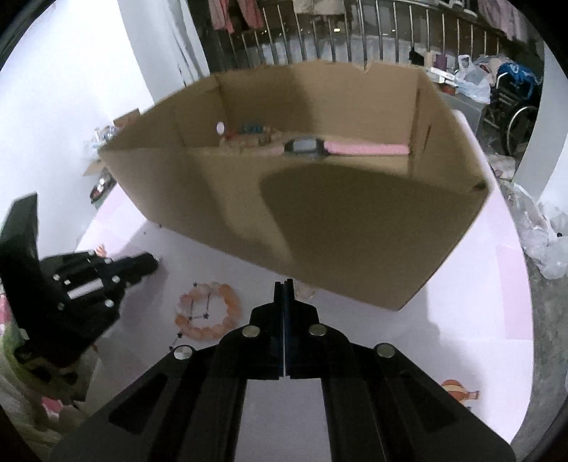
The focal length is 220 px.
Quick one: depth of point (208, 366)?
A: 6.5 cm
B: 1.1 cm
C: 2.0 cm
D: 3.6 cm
A
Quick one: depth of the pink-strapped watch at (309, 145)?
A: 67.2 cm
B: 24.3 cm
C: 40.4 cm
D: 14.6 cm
B
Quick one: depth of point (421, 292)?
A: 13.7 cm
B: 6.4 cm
A
